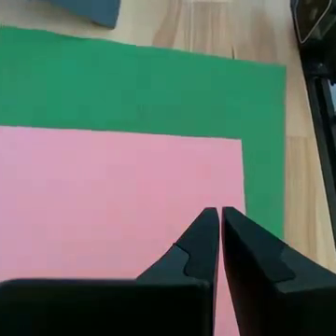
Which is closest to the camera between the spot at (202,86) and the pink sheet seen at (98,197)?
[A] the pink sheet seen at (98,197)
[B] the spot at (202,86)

[A]

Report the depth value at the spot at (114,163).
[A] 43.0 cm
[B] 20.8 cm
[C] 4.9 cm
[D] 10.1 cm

[B]

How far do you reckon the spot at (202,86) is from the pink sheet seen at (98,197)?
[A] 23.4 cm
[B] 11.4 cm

[B]

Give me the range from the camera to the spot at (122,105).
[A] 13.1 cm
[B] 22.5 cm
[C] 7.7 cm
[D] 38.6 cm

[B]

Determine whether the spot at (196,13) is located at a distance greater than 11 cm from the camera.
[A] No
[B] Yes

[B]

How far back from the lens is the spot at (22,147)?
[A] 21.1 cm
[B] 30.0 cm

[A]

